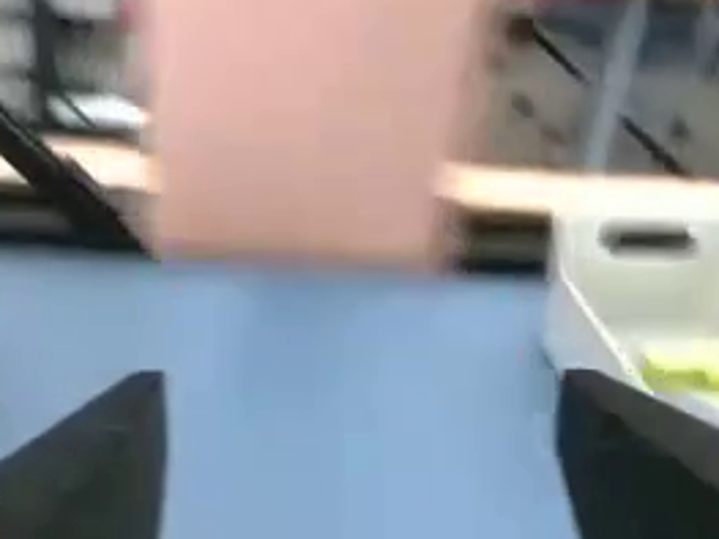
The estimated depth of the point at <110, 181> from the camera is 62.2cm.
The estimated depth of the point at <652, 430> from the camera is 8.8cm.
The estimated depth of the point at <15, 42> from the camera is 272.3cm.
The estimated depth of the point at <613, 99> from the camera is 273.5cm.
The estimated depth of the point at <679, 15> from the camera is 311.0cm.
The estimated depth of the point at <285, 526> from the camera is 38.9cm.
